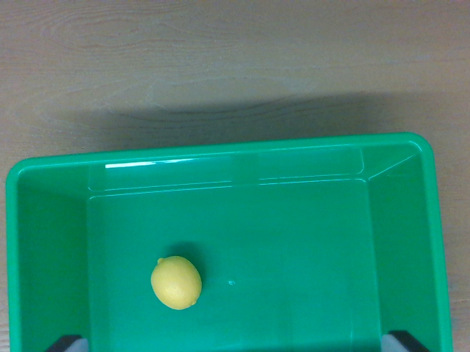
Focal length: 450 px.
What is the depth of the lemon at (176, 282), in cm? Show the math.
Physical size ≈ 5.8 cm
Edges: (153, 271), (200, 293)
Size in the image = √((200 − 153)² + (293 − 271)²) = 52 px
Depth = focal length × physical size ÷ size in the image = 450 × 5.8 ÷ 52 = 50.2 cm
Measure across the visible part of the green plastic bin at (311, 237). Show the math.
Physical size ≈ 40.1 cm
Edges: (7, 257), (442, 242)
Size in the image = √((442 − 7)² + (257 − 242)²) = 435 px
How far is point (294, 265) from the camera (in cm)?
53.7
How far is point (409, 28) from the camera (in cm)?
55.7
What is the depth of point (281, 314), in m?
0.533
